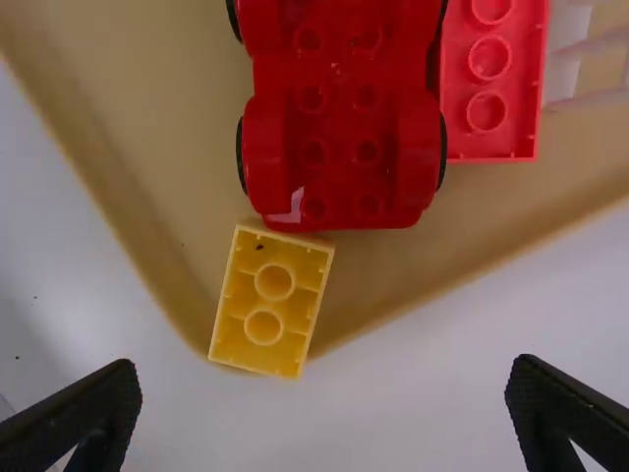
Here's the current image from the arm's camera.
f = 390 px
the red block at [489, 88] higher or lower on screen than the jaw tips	Higher.
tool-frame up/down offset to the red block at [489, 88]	63 mm up.
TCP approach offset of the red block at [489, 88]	54 mm.
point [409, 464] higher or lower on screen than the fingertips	Lower.
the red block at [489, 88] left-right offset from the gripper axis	50 mm right.
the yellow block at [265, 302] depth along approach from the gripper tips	38 mm.
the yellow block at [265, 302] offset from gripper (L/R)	20 mm left.
